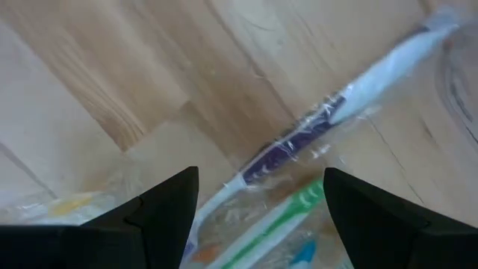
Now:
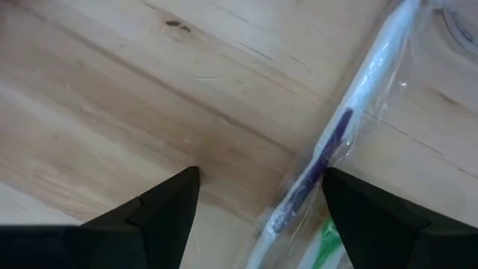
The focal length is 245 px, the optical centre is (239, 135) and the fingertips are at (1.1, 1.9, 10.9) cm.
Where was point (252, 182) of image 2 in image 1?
[250, 130]
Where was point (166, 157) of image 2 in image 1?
[189, 79]
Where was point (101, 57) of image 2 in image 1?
out of view
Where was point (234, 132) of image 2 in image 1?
[255, 82]
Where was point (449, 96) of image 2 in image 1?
[429, 129]
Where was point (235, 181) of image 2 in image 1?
[236, 124]
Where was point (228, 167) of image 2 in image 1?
[236, 109]
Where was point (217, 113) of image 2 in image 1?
[249, 60]
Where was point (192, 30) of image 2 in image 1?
out of view
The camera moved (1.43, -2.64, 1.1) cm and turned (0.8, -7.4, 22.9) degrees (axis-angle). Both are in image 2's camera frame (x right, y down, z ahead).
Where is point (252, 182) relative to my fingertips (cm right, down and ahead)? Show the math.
In image 1: (250, 130)
Lens distortion: small
Without the rotation = (250, 130) rotated by (-0.8, 7.4, -22.9) degrees = (279, 123)
Disparity in y = 123 - 182 = -59 px
Pixels from centre = 123 - 135 = -12 px
Depth = (focal length * move down - pixels from centre * move ahead) / disparity = (245 * (-2.64) - (-12) * 1.1) / (-59) = (-646.8 - (-13.2)) / (-59) = -633.6 / (-59) = 10.7 cm
Right of the camera = (x - centre x) * depth / focal length = (252 - 239) * 10.7 / 245 = 0.6 cm
Down from the camera = (y - centre y) * depth / focal length = (182 - 135) * 10.7 / 245 = 2.1 cm
Offset = (right, down, depth) - fingertips = (0.6, 2.1, 10.7) - (1.1, 1.9, 10.9) = (-0.5, 0.2, -0.2) cm
Is that point where the fingertips would close? yes
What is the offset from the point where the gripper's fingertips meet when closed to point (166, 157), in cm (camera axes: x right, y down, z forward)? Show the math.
In image 1: (189, 79)
Lens distortion: small
Without the rotation = (189, 79) rotated by (-0.8, 7.4, -22.9) degrees = (204, 101)
Disparity in y = 101 - 157 = -56 px
Pixels from centre = 101 - 135 = -34 px
Depth = (focal length * move down - pixels from centre * move ahead) / disparity = (245 * (-2.64) - (-34) * 1.1) / (-56) = (-646.8 - (-37.4)) / (-56) = -609.4 / (-56) = 10.9 cm
Right of the camera = (x - centre x) * depth / focal length = (166 - 239) * 10.9 / 245 = -3.2 cm
Down from the camera = (y - centre y) * depth / focal length = (157 - 135) * 10.9 / 245 = 1.0 cm
Offset = (right, down, depth) - fingertips = (-3.2, 1.0, 10.9) - (1.1, 1.9, 10.9) = (-4.3, -0.9, 0.0) cm
Is that point where the fingertips would close? maybe
